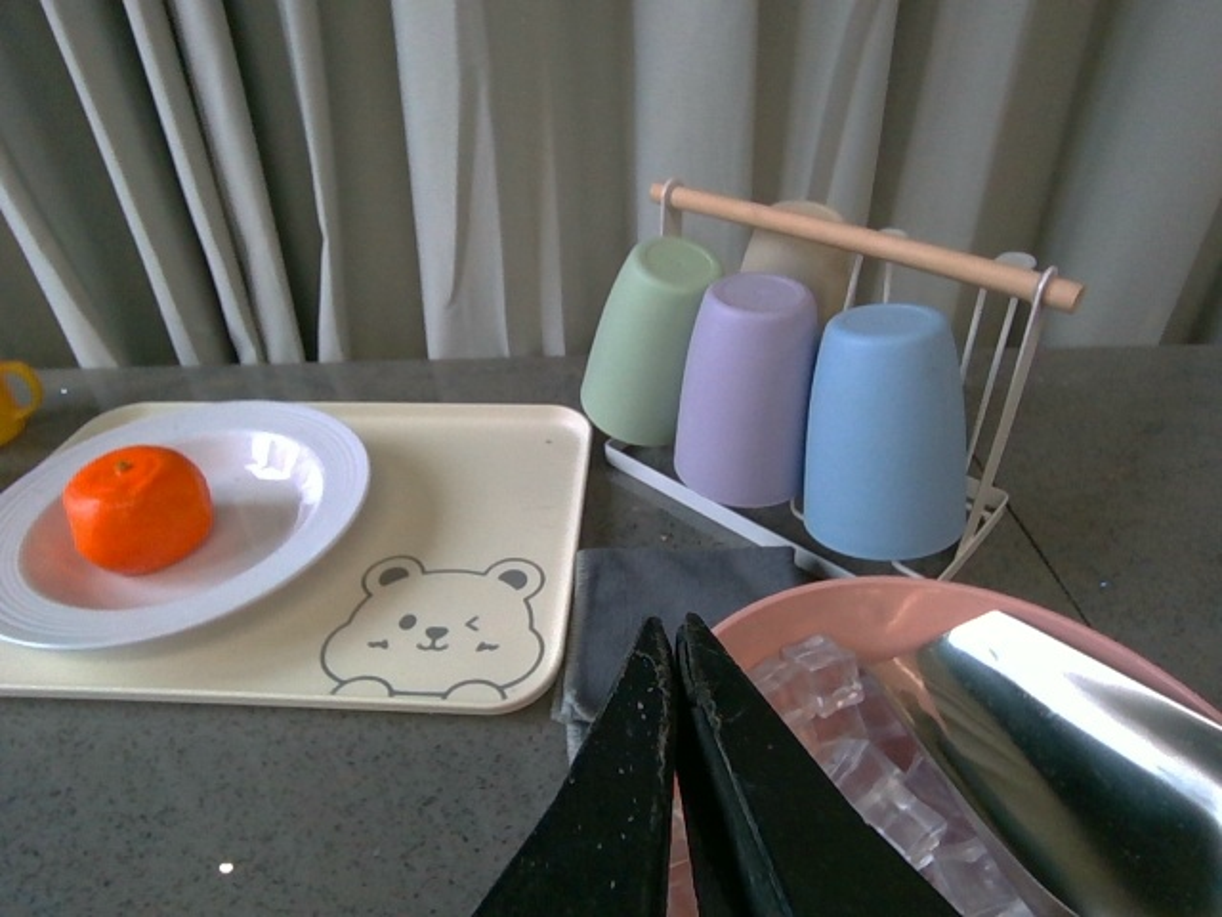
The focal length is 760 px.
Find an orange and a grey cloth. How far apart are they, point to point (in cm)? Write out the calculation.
Orange: pixel (138, 505), depth ≈ 40.6 cm
Grey cloth: pixel (625, 587), depth ≈ 40.3 cm
Difference in the image plane ≈ 26.5 cm
Depth difference = 40.6 - 40.3 = 0.3 cm
Distance = sqrt(difference in the image plane^2 + depth difference^2) = sqrt(26.5^2 + 0.3^2) = 26.5 cm
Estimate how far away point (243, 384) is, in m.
0.623
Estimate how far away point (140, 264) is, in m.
0.618
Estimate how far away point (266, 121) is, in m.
0.541
